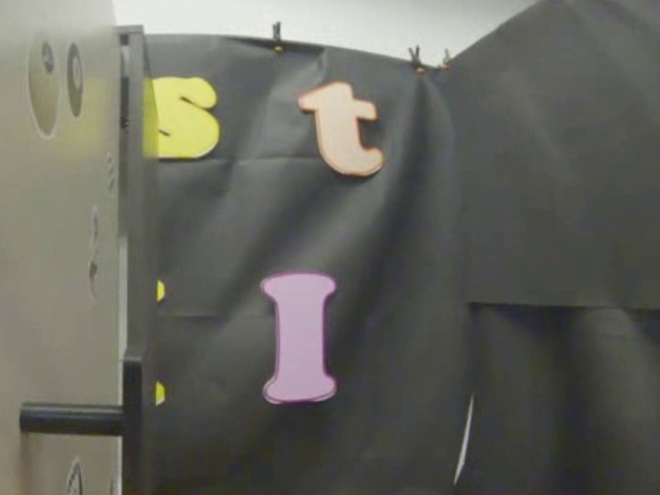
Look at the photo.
**From the camera, how far is point (487, 185)?**
Close to 114.2 cm.

**Measure point (163, 348) to point (452, 342), straight line.**
roughly 69.4 cm

**What depth does the camera see point (392, 49) at?**
Approximately 129.0 cm.

**Find out if point (452, 342) is farther than 200 cm from the camera**
No.

